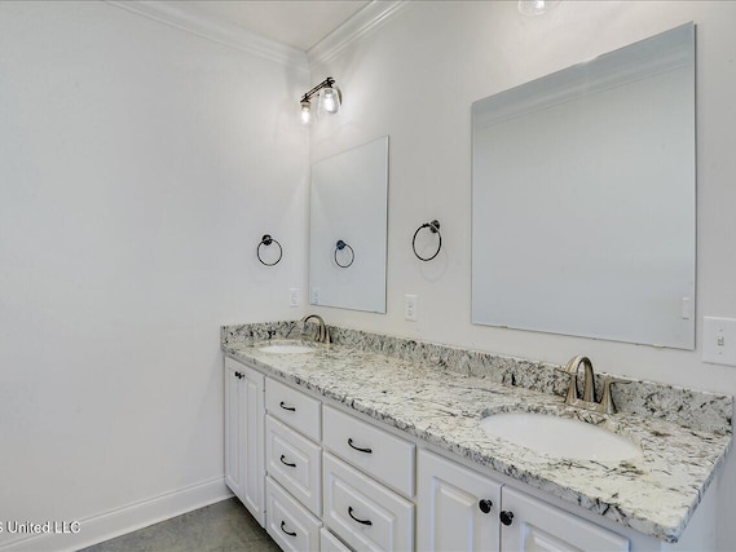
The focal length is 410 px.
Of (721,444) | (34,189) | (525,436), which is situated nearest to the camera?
(721,444)

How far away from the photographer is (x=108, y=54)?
6.68 ft

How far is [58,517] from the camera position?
193 cm

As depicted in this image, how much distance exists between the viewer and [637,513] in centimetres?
71

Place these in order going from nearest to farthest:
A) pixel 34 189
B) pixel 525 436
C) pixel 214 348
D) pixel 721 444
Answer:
pixel 721 444 < pixel 525 436 < pixel 34 189 < pixel 214 348

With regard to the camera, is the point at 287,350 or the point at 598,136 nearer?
the point at 598,136

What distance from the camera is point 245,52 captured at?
96.1 inches

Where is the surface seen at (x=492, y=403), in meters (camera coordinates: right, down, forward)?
(0.40, 0.41, 1.31)

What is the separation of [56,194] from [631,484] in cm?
235

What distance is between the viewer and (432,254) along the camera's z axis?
188 centimetres

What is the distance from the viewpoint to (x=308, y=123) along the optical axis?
2.67 m

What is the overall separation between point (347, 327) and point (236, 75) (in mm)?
1589

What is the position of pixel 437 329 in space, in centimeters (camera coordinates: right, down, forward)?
(32, 24, 185)

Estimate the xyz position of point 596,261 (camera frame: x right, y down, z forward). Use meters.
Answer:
(0.75, -0.05, 1.33)

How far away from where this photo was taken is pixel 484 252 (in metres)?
1.66

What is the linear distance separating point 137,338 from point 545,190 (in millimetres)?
2006

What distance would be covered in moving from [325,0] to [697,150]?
1.85m

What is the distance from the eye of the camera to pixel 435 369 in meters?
1.80

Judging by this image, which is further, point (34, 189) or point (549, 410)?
point (34, 189)

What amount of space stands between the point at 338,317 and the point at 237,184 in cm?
97

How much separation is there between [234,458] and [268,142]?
1.82m

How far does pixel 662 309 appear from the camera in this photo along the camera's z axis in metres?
1.17

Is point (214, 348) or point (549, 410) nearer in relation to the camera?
point (549, 410)
